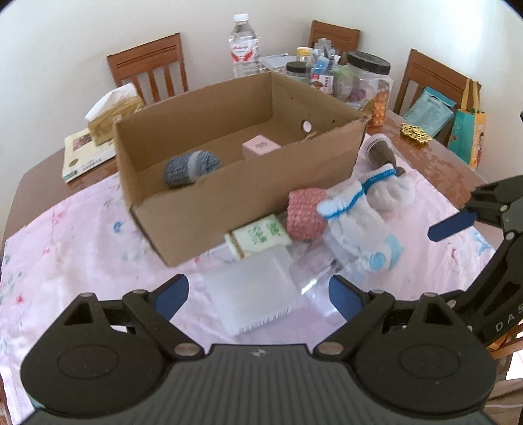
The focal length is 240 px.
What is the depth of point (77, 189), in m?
0.373
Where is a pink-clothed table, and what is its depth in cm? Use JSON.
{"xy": [81, 235], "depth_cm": 29.6}
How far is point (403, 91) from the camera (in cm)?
88.9
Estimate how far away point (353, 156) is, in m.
0.310
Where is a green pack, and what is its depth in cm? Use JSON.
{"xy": [261, 235], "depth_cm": 26.5}
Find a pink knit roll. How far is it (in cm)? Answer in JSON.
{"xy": [305, 214], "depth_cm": 26.5}
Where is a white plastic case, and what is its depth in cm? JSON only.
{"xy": [251, 294], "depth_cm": 20.4}
